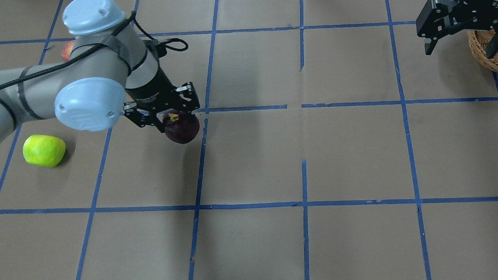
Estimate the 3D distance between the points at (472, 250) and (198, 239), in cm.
57.4
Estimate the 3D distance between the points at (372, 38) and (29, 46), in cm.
96.5
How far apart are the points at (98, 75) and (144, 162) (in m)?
0.431
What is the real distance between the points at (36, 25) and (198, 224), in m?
0.790
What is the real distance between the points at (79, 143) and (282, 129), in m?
0.503
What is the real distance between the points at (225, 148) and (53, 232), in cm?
41.7
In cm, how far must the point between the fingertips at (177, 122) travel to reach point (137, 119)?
9.0
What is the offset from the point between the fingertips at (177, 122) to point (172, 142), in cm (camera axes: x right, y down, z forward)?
-4.1, 5.1, 8.8
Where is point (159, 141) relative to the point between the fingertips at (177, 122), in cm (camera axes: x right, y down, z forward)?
-7.5, 4.9, 9.0
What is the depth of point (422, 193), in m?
0.781
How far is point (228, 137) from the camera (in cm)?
86.5
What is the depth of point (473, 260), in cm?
72.1
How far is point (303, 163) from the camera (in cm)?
82.5
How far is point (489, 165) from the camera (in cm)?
79.9
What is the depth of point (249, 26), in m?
0.994
